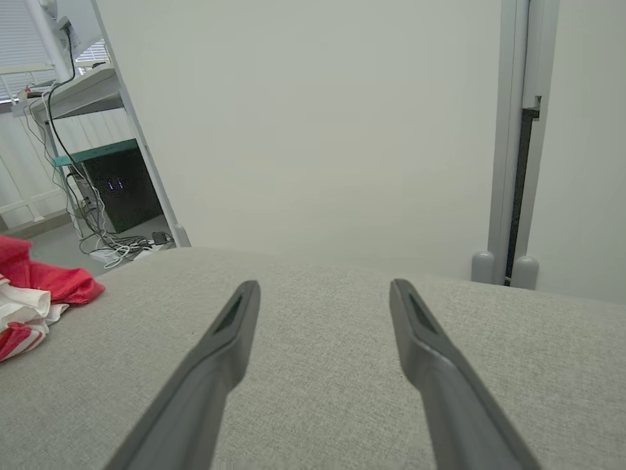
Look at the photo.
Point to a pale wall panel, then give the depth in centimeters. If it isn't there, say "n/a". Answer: (326,130), 69.0 centimeters
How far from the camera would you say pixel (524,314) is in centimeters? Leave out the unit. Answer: 25.3
